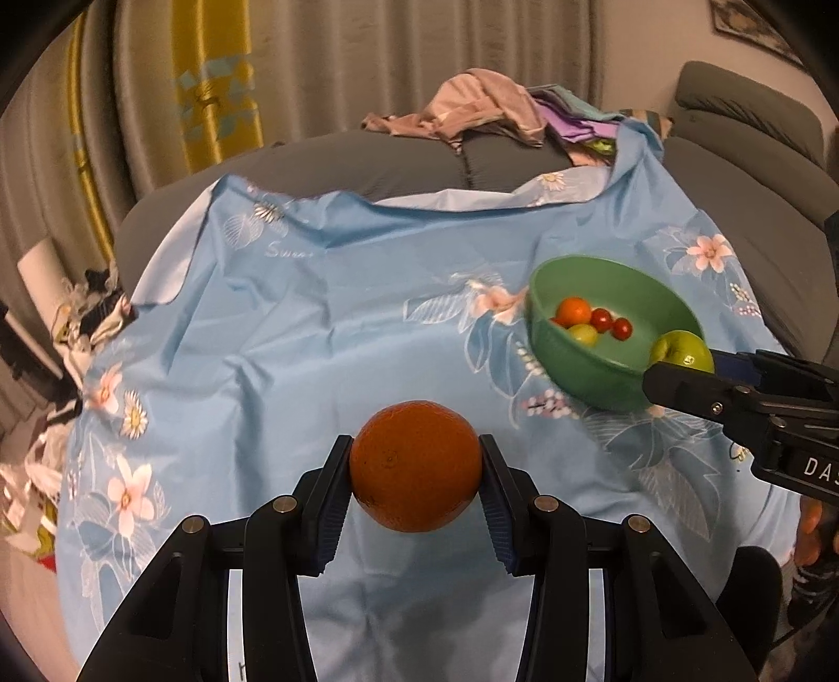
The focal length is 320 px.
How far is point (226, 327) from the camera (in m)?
0.393
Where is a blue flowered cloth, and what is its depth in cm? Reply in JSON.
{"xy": [304, 316], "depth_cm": 36.2}
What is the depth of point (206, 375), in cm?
29.7
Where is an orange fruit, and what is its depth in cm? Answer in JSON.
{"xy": [415, 460], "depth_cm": 9.2}
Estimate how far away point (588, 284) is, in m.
0.365
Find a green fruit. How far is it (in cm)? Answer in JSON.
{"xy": [680, 347], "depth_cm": 11.1}
